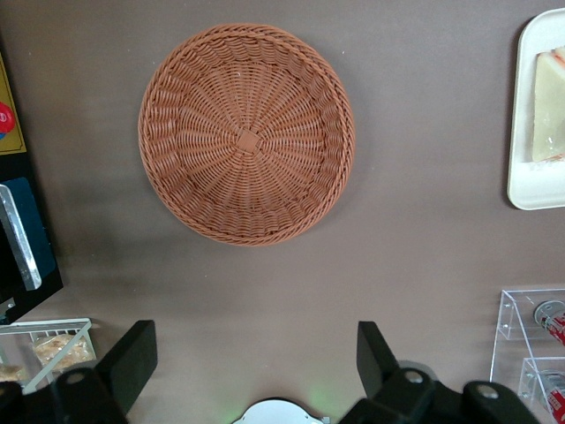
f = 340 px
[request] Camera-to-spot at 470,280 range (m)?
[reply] 0.565 m
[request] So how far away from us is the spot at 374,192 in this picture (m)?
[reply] 0.526 m
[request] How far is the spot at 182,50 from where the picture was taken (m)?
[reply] 0.431 m
